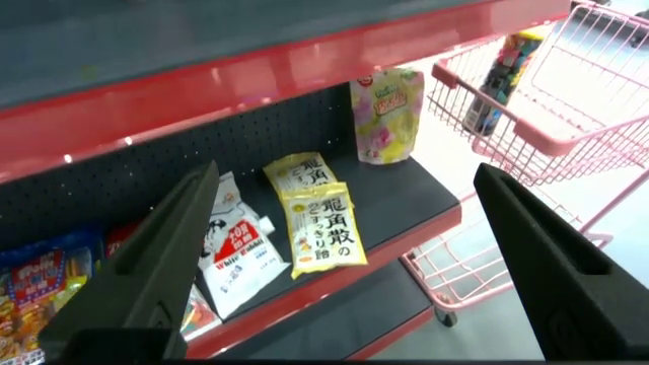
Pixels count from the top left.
(1) Any pale pouch in view? Return a boolean.
Solution: True
(2) Does the gap between the lens and the point at (x=297, y=260) exceed 40 centimetres? Return a boolean.
Solution: True
(3) What's the depth to the point at (x=553, y=338)? No need to be exact. Write numbers in words.
Solution: Eight centimetres.
